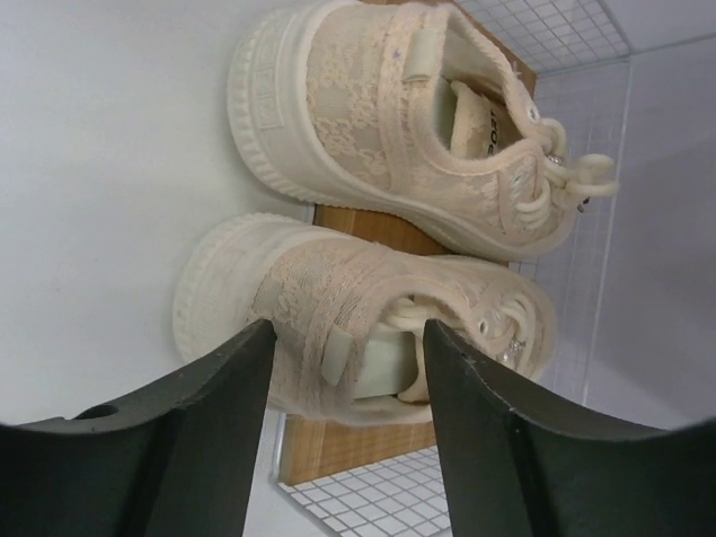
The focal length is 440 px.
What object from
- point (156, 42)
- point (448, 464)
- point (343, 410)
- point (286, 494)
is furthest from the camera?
point (286, 494)

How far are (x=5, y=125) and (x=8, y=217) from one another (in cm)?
3.0

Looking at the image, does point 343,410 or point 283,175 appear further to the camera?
point 283,175

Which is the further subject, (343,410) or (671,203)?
(671,203)

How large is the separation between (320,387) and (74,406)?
0.102 m

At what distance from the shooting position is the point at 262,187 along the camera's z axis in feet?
0.694

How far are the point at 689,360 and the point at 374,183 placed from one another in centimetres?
26.5

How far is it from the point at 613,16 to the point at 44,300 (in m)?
0.349

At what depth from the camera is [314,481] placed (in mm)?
236

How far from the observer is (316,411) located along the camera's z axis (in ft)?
0.478

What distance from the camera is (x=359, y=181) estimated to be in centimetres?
17.5

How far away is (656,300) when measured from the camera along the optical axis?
0.305 metres

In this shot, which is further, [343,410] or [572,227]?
[572,227]

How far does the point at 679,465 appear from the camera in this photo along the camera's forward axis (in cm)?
3.9

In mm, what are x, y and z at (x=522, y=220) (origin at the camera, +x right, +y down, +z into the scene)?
(90, -26, 241)

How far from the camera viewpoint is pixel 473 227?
0.234m

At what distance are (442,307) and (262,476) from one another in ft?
0.467

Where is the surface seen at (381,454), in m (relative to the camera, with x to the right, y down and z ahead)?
(0.015, 0.115, 0.271)

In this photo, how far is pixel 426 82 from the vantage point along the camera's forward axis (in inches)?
5.27

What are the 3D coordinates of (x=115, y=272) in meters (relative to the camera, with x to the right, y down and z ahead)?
(-0.095, 0.002, 0.172)

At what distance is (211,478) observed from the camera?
8.6 cm

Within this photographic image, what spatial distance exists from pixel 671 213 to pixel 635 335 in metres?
0.088

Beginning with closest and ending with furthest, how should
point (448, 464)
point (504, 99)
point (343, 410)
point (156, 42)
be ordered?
point (448, 464), point (343, 410), point (156, 42), point (504, 99)
